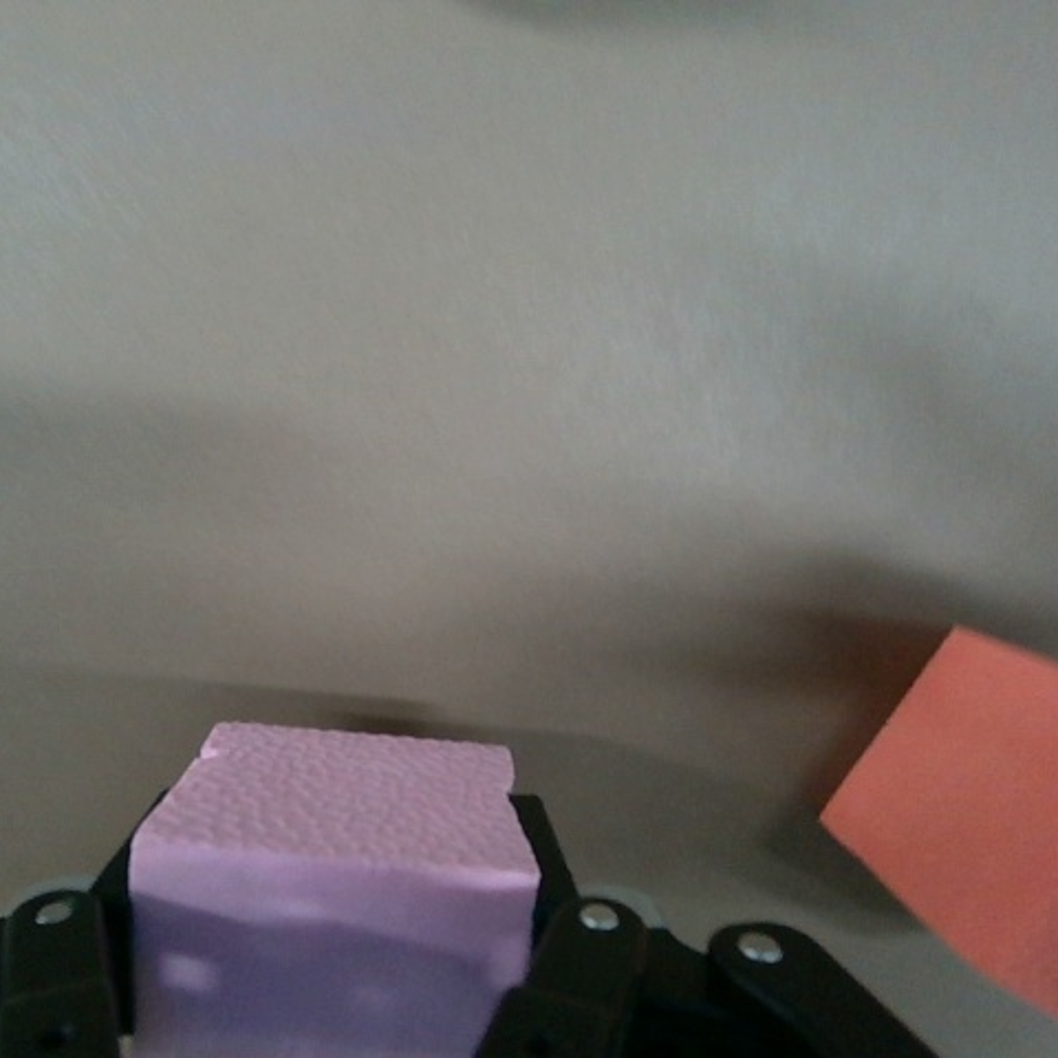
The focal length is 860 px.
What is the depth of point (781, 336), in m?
0.194
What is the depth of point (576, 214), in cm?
19.0
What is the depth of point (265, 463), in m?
0.197
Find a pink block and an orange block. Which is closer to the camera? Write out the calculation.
Pink block: pixel (336, 882), depth ≈ 11.7 cm
Orange block: pixel (973, 803), depth ≈ 17.4 cm
Compare the depths: 11.7 < 17.4
Closer: pink block
